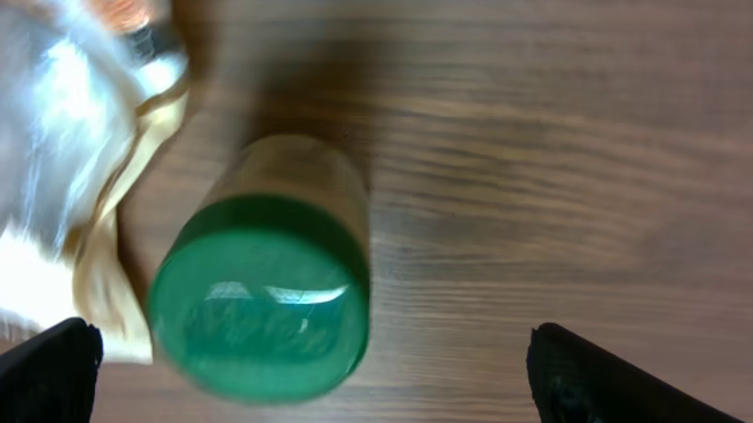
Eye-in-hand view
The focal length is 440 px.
### how far to the small container at (x=260, y=295) from the fingertips
Measure in millimetres.
20 mm

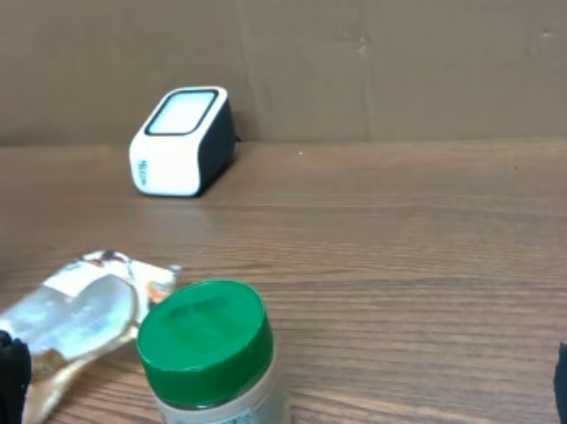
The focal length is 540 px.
### how far to the jar at (x=206, y=341) from the fingertips
Measure in millimetres.
174 mm

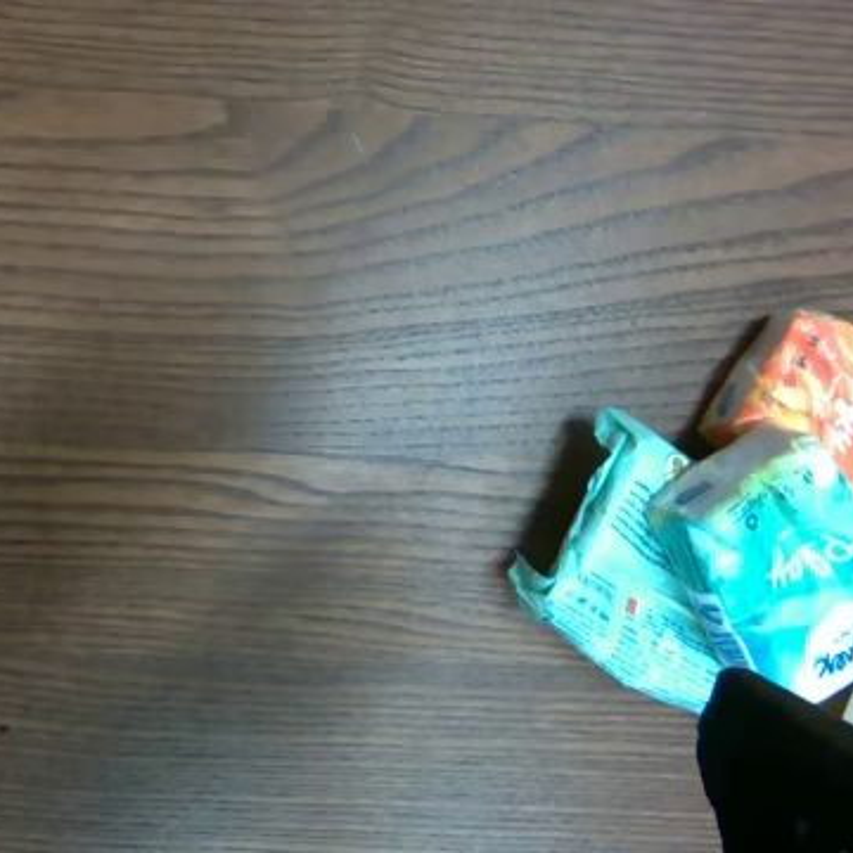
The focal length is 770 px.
### how far to the orange packet at (x=818, y=380) from the fingertips
Measure in millimetres.
230 mm

